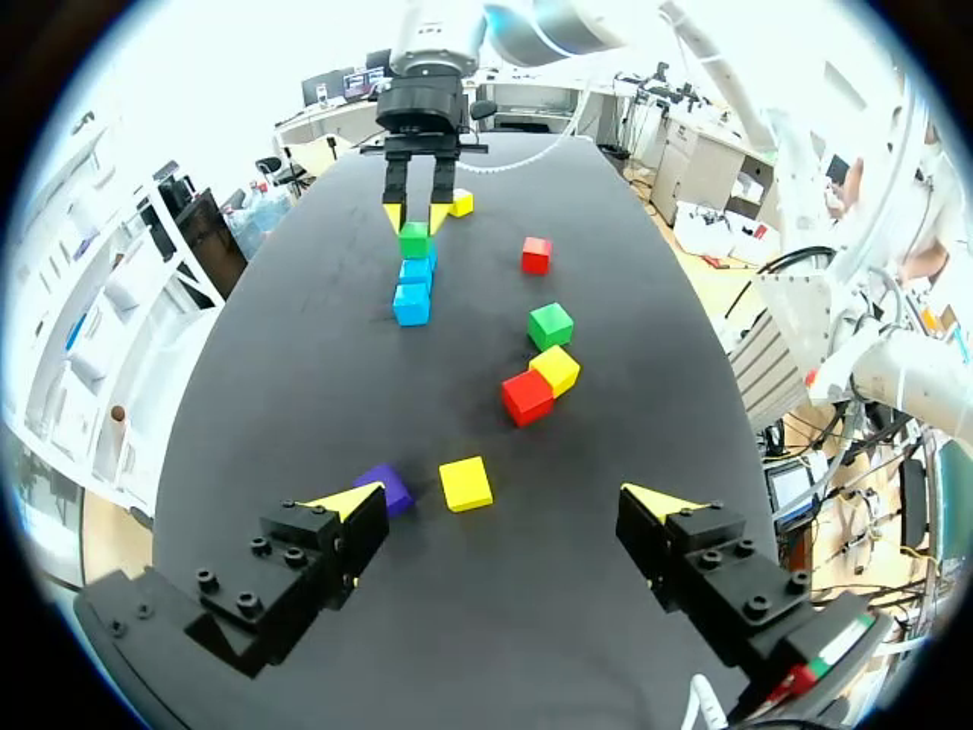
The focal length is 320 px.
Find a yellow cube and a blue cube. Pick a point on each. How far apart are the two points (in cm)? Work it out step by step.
Yellow cube: pixel (464, 478), depth ≈ 21.1 cm
Blue cube: pixel (411, 304), depth ≈ 29.5 cm
Gap in the image plane ≈ 15.1 cm
Depth gap = 29.5 − 21.1 = 8.4 cm
Distance = √(gap in the image plane² + depth gap²) = √(15.1² + 8.4²) = 17.3 cm
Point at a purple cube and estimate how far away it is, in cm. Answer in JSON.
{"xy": [397, 495], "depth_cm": 20.3}
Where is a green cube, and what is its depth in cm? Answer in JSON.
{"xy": [549, 323], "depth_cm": 28.2}
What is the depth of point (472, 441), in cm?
25.4
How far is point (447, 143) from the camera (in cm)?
25.7
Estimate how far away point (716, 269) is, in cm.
158.9
